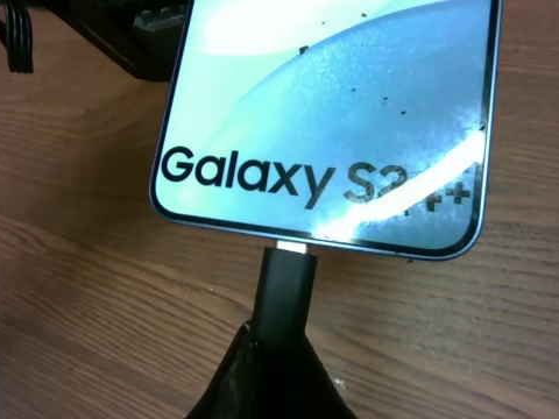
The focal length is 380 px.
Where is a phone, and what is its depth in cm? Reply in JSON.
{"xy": [323, 150], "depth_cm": 8.2}
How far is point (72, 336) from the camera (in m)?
0.282
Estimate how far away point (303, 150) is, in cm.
8.3
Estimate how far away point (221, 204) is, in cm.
8.5
